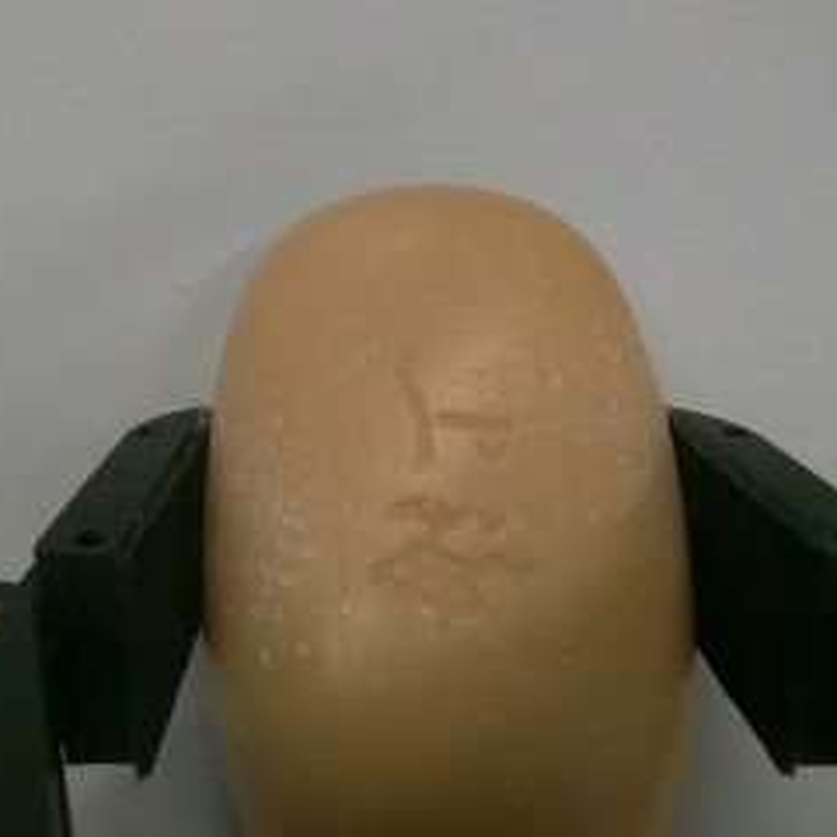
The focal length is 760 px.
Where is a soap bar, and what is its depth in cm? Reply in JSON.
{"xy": [448, 584], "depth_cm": 7.1}
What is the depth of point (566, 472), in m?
0.076
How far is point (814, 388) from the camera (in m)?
0.121
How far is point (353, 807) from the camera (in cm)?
6.9
